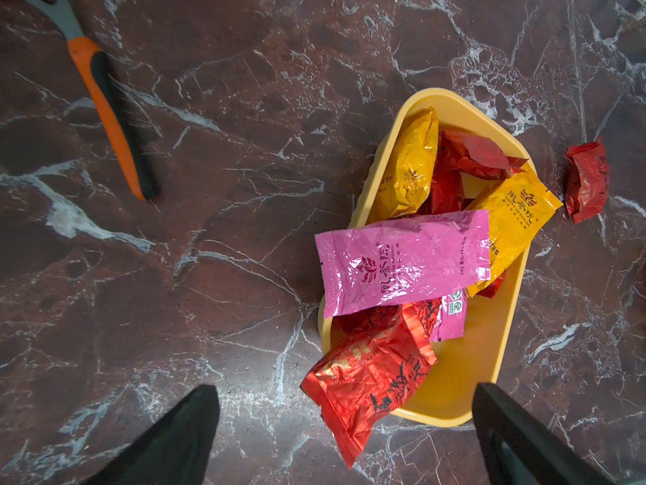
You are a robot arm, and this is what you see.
Q1. If the robot moves its gripper to the left, does the gripper head toward the crumpled red sachet seen at (369,378)?
A1. no

Q2. If the robot picked up the pink sachet seen at (402,260), which way would it have to carry it in the image to reach the crumpled red sachet seen at (369,378), down or up?
A2. down

Q3. Which way along the left-right axis of the frame is the hand from the pink sachet seen at (402,260)?
A3. left

